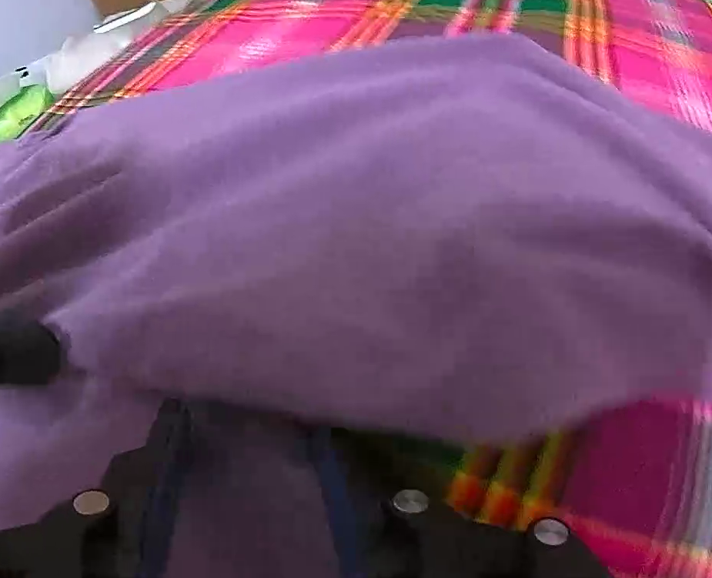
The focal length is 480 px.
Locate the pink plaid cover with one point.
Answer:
[680,517]

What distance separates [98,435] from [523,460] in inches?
4.90

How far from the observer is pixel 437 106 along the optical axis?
18.1 centimetres

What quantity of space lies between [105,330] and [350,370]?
0.082 meters

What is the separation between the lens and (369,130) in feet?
0.586

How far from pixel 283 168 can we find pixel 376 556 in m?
0.144

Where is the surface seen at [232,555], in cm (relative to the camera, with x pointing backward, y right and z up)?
(-10.4, -2.8, -6.8)

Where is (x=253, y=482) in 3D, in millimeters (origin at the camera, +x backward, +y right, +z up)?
(-115, -25, -51)

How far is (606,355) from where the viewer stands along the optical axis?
11.5 cm

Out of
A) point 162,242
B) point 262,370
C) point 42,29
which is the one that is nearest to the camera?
point 262,370

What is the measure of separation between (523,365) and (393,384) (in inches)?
1.33

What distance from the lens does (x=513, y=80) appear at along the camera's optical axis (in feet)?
0.606

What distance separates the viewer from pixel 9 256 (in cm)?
17.8

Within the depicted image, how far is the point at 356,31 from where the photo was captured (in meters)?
0.274

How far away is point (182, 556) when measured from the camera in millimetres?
103

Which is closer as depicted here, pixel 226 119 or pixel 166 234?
pixel 166 234

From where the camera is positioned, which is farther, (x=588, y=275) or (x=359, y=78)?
(x=359, y=78)

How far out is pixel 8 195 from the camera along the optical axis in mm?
221
